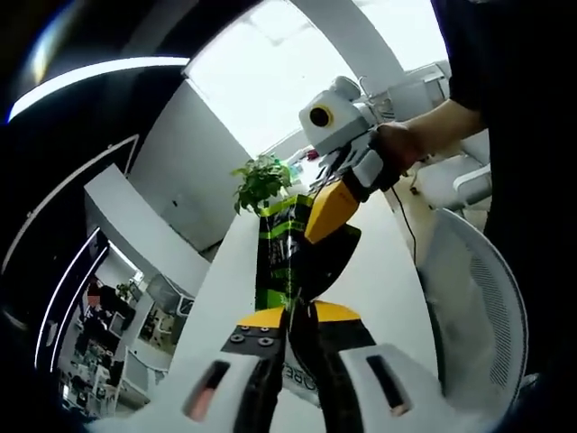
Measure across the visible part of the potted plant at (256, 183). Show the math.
Physical size ≈ 33.2 cm
Edges: (237, 198), (281, 165)
Apparent size = √((281 − 237)² + (198 − 165)²) = 55 px
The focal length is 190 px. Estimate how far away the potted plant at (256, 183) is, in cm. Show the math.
Depth = focal length × physical size ÷ apparent size = 190 × 33.2 ÷ 55 = 114.7 cm
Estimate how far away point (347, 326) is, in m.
0.08
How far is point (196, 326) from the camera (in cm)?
79.3
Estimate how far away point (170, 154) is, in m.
2.54
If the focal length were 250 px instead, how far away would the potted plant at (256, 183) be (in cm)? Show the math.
Depth = focal length × physical size ÷ apparent size = 250 × 33.2 ÷ 55 = 150.9 cm
